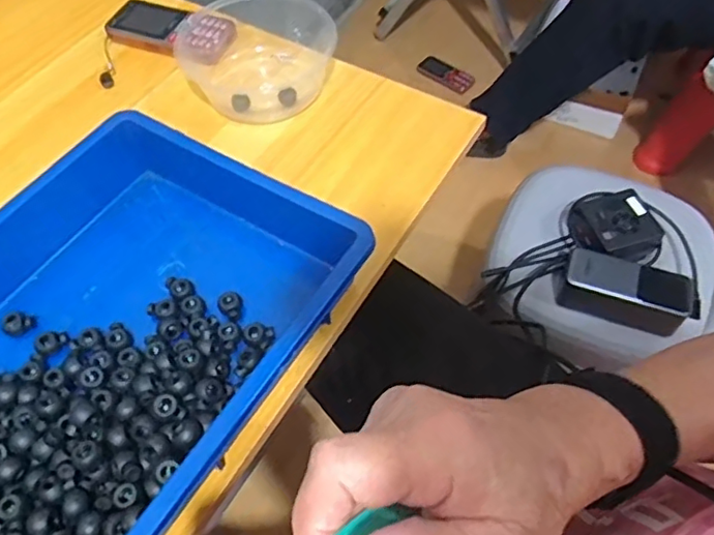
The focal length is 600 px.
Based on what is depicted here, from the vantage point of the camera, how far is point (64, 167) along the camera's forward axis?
47.7cm

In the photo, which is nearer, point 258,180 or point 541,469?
point 541,469

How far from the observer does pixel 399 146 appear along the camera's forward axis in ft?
1.826

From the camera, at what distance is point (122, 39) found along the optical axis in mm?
629

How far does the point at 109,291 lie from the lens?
1.531ft

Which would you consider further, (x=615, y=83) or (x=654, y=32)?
(x=615, y=83)

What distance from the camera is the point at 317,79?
0.598m

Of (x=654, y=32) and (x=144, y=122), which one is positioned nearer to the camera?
(x=144, y=122)

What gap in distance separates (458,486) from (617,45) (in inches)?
37.84

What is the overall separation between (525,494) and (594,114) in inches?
46.01

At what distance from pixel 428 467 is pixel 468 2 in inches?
60.27

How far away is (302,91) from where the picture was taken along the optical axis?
0.590 metres

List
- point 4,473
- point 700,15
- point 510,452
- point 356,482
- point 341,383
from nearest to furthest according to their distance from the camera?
point 356,482 < point 510,452 < point 4,473 < point 341,383 < point 700,15

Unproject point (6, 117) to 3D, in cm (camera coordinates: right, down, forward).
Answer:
(-34.1, -14.6, 59.1)

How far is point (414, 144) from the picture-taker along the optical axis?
21.91 inches

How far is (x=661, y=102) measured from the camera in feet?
4.202

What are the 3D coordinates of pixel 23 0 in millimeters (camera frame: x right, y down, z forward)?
(-387, -310, 705)

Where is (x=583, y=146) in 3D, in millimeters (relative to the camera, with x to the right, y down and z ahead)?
(483, -258, 1263)

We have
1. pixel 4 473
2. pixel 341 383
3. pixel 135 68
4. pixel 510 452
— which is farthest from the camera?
pixel 135 68

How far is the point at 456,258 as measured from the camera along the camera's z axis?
108.7 centimetres

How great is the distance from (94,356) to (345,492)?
0.934 ft

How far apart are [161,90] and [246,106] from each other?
9.3 cm

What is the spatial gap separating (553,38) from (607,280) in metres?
0.575
